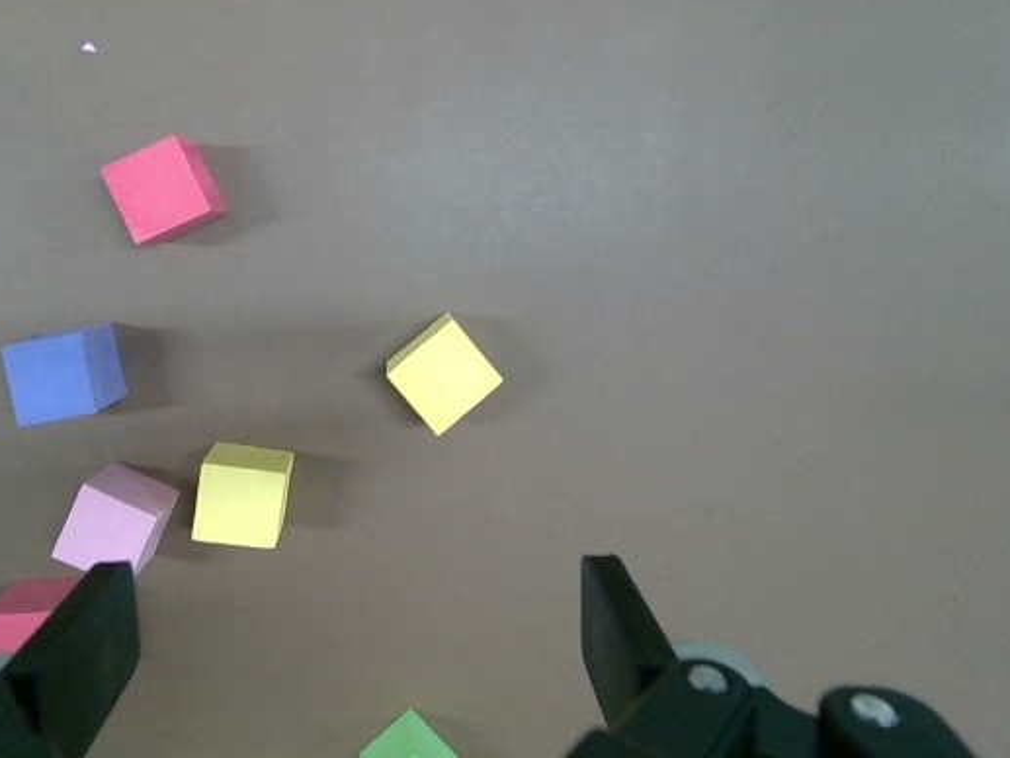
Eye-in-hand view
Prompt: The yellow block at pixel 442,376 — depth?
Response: Roughly 55.5 cm.

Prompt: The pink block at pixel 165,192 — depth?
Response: Roughly 53.2 cm.

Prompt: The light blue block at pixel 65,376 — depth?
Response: Roughly 53.6 cm.

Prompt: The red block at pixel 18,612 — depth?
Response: Roughly 55.7 cm.

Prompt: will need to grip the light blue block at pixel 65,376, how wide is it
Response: Roughly 7.9 cm.

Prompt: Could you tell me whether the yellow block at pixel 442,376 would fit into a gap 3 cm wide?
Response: Nope.

